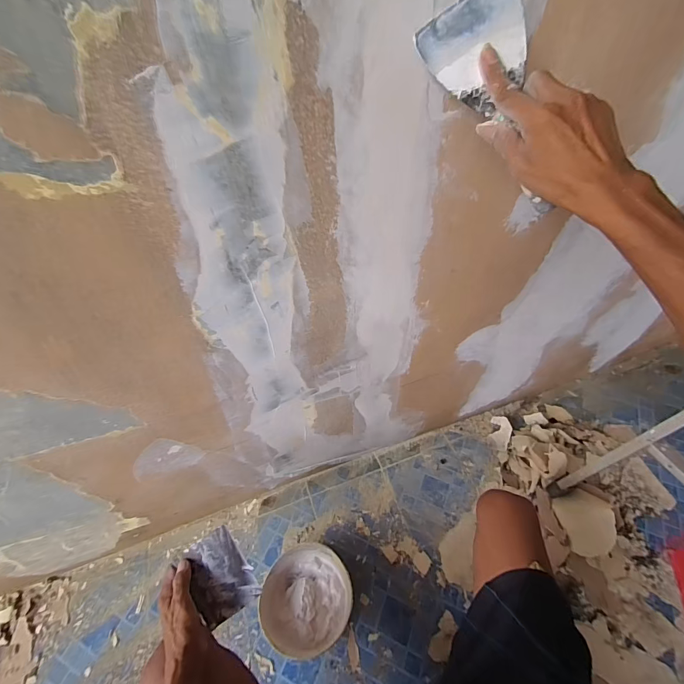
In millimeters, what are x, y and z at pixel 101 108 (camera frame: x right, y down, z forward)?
(-190, -185, 279)

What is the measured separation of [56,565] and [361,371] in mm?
836

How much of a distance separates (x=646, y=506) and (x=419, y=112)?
1043mm

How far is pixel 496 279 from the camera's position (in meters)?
0.623

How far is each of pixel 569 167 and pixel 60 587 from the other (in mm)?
1243

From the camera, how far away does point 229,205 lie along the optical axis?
1.203 feet

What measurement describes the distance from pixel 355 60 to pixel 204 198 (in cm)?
18.9

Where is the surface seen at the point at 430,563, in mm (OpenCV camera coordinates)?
(204, 509, 811)

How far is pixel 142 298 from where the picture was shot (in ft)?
1.351

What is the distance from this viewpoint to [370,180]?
399 millimetres

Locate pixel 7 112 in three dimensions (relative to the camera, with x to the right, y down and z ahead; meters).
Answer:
(-0.250, -0.171, 0.263)

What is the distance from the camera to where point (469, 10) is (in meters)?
0.310

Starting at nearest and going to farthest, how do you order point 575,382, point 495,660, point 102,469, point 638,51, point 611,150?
point 611,150 → point 638,51 → point 495,660 → point 102,469 → point 575,382

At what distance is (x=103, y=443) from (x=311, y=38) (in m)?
0.609

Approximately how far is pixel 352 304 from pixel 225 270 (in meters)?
0.192

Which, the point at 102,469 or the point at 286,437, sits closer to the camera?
the point at 102,469

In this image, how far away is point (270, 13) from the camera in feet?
0.896

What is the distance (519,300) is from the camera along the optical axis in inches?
27.00

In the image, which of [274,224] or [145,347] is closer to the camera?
[274,224]

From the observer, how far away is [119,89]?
27.5 cm

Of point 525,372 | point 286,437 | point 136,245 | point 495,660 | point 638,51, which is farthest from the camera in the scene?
point 525,372

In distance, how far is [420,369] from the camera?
0.741m

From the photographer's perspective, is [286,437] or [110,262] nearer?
[110,262]
